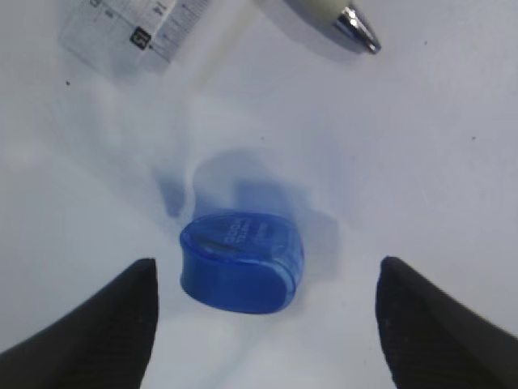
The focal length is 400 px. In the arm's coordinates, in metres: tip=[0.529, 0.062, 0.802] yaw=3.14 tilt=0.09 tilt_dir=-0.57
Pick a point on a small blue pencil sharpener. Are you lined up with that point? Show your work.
Small blue pencil sharpener: pixel (244, 258)
Where the gripper would land: (267, 286)
Gap right in the picture: about -0.006 m
Gap up in the picture: about 0.012 m
Picture right, in the arm's axes = (cos(yaw), sin(yaw)) = (cos(3.14), sin(3.14)) = (-1.000, 0.002)
Picture up, in the arm's axes = (-sin(yaw), cos(yaw)) = (-0.002, -1.000)
Move = gap right * picture right + gap up * picture up = -0.006 * (-1.000, 0.002) + 0.012 * (-0.002, -1.000) = (0.006, -0.012) m
New position = tip + move = (0.529, 0.062) + (0.006, -0.012) = (0.535, 0.050) m
Length of the move = sqrt(0.006^2 + (-0.012)^2) = 0.013 m
Lined up (within 0.02 m)? 0.013 < 0.02, so yes
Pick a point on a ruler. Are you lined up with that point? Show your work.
Ruler: pixel (119, 36)
Where the gripper would land: (267, 286)
Gap right in the picture: about -0.049 m
Gap up in the picture: about 0.072 m
Picture right, in the arm's axes = (cos(yaw), sin(yaw)) = (cos(3.14), sin(3.14)) = (-1.000, 0.002)
Picture up, in the arm's axes = (-sin(yaw), cos(yaw)) = (-0.002, -1.000)
Move = gap right * picture right + gap up * picture up = -0.049 * (-1.000, 0.002) + 0.072 * (-0.002, -1.000) = (0.049, -0.072) m
New position = tip + move = (0.529, 0.062) + (0.049, -0.072) = (0.578, -0.010) m
Length of the move = sqrt(0.049^2 + (-0.072)^2) = 0.087 m
Lined up (within 0.02 m)? 0.087 >= 0.02, so no
